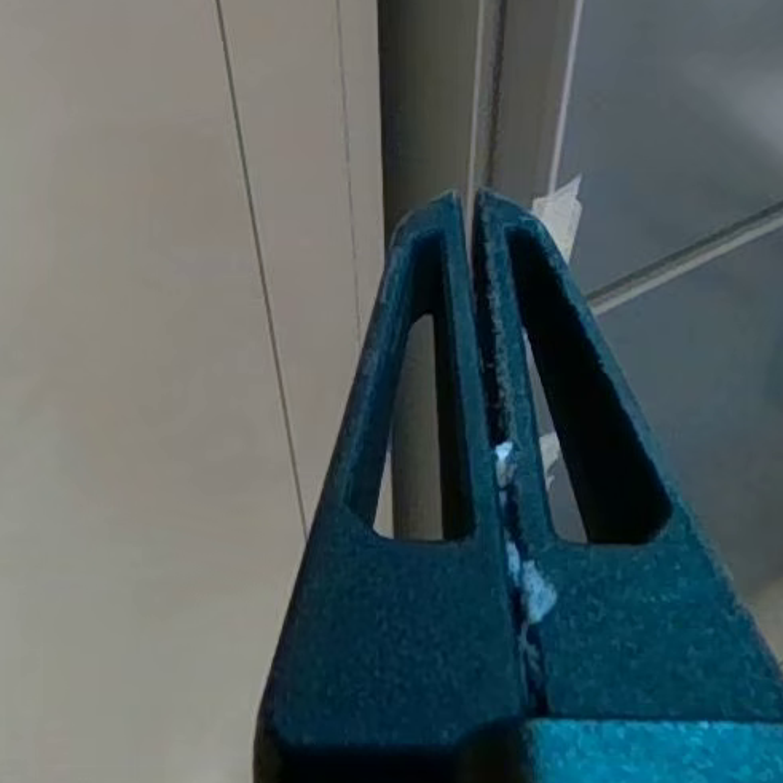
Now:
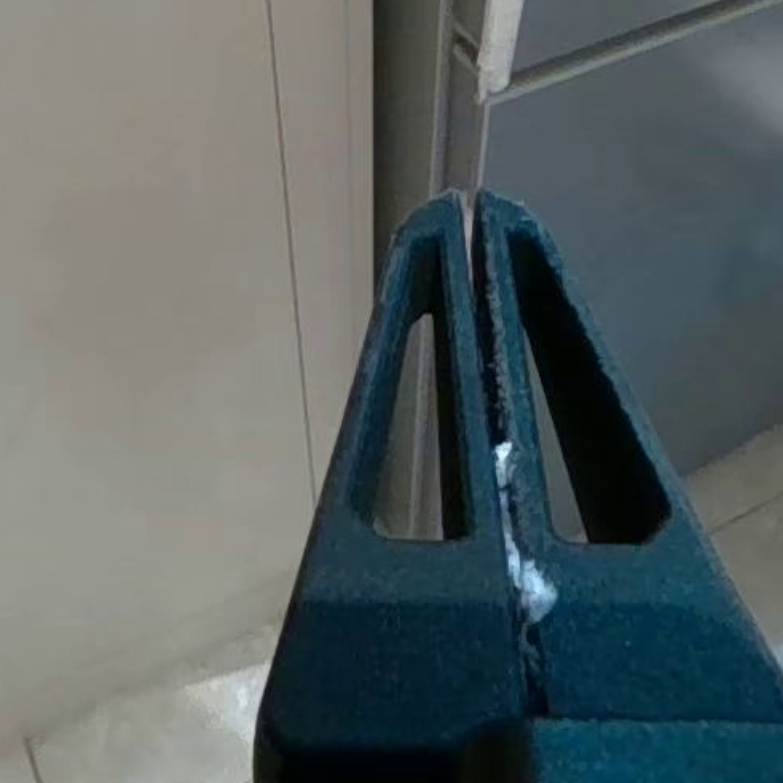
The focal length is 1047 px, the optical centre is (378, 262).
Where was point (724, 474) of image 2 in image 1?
[779, 599]
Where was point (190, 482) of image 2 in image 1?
[188, 699]
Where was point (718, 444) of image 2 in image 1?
[771, 565]
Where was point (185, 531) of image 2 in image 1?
[185, 742]
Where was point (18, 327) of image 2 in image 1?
out of view
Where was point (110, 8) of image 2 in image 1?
[54, 278]
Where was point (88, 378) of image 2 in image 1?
[60, 634]
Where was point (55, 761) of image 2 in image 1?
out of view
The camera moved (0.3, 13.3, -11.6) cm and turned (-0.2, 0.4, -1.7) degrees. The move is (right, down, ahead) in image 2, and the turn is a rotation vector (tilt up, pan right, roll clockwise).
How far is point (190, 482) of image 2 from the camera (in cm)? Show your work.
In image 1: (188, 699)
Lens distortion: small
Without the rotation = (188, 699) rotated by (0.2, -0.4, 1.7) degrees = (168, 689)
Shift in y = 689 − 482 = 207 px
Pixels from centre = 689 − 262 = 427 px
Depth = (focal length × move down − pixels from centre × move ahead) / shift = (1047 × 13.3 − 427 × (-11.6)) / 207 = (13925.1 − (-4953.2)) / 207 = 18878.3 / 207 = 91.2 cm
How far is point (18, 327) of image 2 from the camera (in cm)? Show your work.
In image 1: out of view, so can't triangulate
Estimated depth ≈ 66.5 cm
